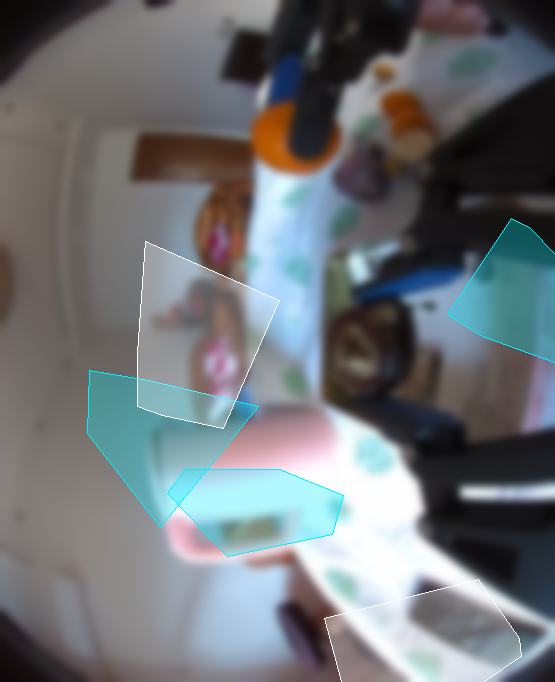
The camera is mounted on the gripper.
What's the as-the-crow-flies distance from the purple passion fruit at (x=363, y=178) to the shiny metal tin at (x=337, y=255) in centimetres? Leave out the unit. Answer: 8.0
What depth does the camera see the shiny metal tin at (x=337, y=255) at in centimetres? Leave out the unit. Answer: 23.2
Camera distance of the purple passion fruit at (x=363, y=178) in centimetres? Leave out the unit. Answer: 19.5
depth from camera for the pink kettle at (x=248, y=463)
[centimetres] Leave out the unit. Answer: 26.9
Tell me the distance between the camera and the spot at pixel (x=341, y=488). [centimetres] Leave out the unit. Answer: 29.6
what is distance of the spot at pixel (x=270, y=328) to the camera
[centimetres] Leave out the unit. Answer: 42.7
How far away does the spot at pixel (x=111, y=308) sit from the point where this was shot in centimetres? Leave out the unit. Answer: 387.1
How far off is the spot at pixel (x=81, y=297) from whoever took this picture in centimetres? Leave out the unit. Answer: 317.9
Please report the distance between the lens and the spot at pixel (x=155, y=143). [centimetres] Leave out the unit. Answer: 275.5
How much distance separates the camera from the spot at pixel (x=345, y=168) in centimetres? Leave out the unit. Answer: 20.2
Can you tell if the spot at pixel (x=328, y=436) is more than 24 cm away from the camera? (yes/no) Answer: Yes.
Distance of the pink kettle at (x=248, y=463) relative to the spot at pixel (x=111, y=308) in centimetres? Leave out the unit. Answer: 490.9
